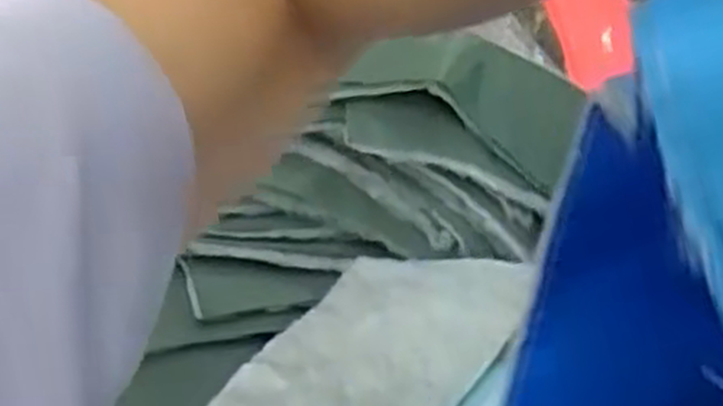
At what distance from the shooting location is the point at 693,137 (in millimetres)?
148

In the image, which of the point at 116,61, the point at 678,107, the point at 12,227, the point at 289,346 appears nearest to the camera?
the point at 678,107

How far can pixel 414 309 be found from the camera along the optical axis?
653 millimetres

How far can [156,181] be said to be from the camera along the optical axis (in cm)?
24.5

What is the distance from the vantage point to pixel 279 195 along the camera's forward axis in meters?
0.700

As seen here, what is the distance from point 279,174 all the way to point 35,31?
48.4cm

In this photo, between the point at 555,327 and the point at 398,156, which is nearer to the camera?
the point at 555,327

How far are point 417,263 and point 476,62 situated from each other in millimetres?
191

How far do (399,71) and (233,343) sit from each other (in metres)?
0.230

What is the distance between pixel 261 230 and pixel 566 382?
0.425 meters

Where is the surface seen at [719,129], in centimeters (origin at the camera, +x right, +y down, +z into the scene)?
(5.5, -1.1, 14.5)

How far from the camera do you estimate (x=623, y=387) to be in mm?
310

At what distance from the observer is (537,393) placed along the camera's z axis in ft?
1.033

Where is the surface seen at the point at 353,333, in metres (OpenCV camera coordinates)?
(-0.005, 0.087, 0.641)

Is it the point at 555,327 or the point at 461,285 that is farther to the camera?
the point at 461,285

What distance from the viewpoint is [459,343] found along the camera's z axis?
62.3cm

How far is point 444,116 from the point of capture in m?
0.728

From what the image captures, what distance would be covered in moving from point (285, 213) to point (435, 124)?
0.436 ft

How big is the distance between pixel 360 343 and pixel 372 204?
0.400ft

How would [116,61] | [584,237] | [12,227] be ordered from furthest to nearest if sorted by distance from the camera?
[584,237]
[116,61]
[12,227]

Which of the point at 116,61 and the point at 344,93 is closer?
the point at 116,61

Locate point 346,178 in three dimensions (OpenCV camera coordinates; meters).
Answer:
(-0.011, -0.018, 0.719)

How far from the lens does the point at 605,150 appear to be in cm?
27.6
